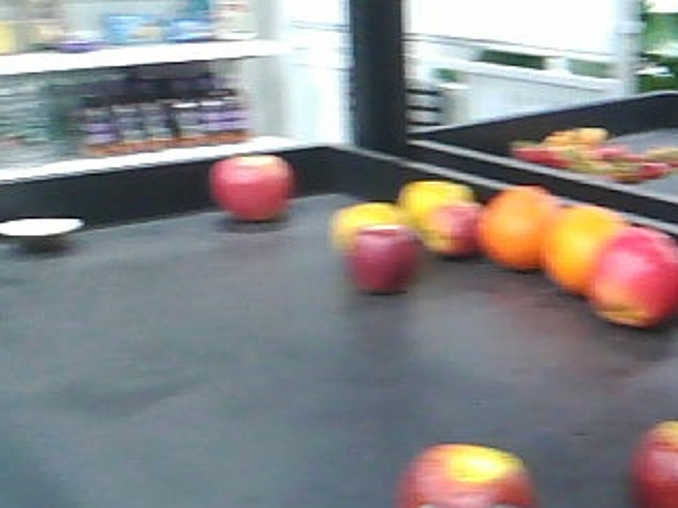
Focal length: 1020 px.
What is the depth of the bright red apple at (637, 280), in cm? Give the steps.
Actual size ~ 9.6 cm
Opposite edges: (604, 315), (675, 243)
Size in the image = sqrt((675 - 604)**2 + (315 - 243)**2) = 101 px
Depth = focal length * actual size / size in the image = 1020 * 9.6 / 101 = 97.0 cm
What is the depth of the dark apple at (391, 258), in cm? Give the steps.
Actual size ~ 7.9 cm
Opposite edges: (346, 258), (420, 258)
Size in the image = 420 - 346 = 74 px
Depth = focal length * actual size / size in the image = 1020 * 7.9 / 74 = 108.9 cm
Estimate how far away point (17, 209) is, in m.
1.26
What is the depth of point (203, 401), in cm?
82.5
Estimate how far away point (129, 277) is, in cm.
112.3
